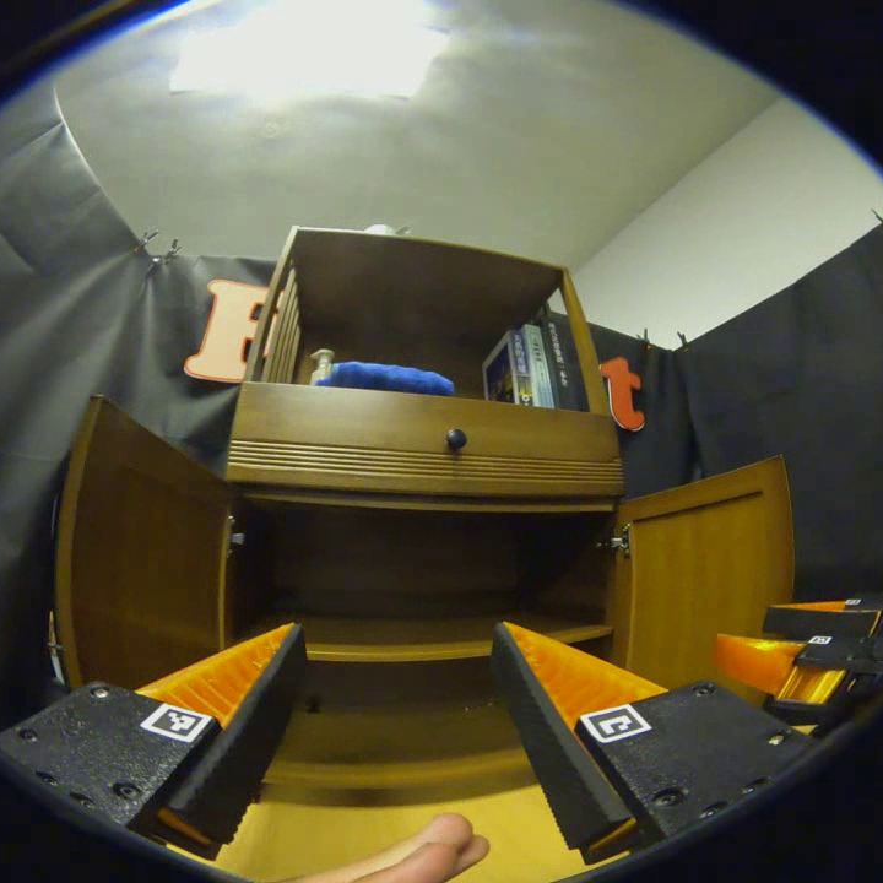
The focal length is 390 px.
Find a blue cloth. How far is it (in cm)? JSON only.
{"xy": [357, 375], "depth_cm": 51.4}
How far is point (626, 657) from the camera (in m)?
0.402
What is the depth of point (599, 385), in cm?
57.4
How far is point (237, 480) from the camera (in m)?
0.420
